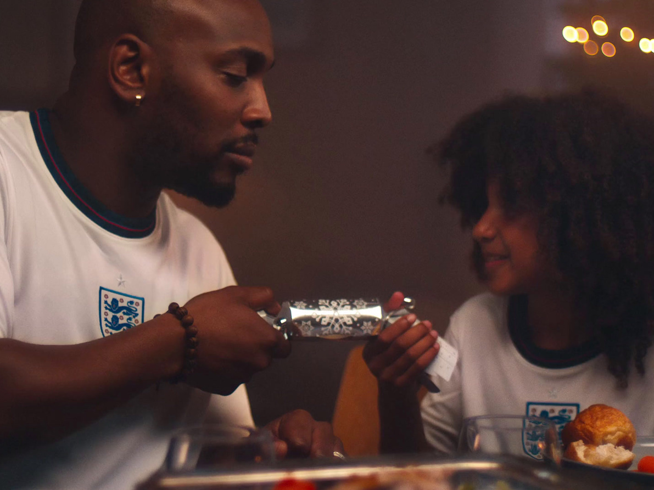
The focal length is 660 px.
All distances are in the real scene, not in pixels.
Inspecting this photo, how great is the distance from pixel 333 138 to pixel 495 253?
0.40 m

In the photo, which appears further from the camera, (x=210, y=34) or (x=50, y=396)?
(x=210, y=34)

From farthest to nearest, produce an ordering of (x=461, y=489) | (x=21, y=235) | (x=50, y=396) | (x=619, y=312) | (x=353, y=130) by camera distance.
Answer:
1. (x=353, y=130)
2. (x=619, y=312)
3. (x=21, y=235)
4. (x=50, y=396)
5. (x=461, y=489)

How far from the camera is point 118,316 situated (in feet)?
3.15

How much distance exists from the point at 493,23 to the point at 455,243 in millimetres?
473

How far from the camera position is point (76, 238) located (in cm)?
94

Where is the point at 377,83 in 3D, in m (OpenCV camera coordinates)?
(0.10, -0.33, 1.35)

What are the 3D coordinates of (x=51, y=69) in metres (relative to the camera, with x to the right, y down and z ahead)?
(-0.50, -0.32, 1.20)

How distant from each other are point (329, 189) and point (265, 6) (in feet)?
1.24

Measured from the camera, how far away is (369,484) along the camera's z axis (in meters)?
0.41

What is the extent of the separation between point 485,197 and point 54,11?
2.89 feet

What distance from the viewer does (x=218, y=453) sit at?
497 mm

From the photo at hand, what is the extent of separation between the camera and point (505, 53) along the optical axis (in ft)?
4.66

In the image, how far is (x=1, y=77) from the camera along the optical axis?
1188 mm

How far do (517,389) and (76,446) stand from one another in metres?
0.74

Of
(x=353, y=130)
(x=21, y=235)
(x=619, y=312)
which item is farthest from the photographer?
(x=353, y=130)

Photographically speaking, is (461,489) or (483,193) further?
(483,193)

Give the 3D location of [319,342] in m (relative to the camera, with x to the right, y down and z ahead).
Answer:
(-0.02, 0.20, 1.36)

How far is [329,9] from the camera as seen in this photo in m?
1.34

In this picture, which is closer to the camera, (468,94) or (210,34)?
(210,34)

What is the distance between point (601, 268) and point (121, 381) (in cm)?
82

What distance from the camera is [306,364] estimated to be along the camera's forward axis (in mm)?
1313

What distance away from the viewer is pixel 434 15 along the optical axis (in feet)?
4.52
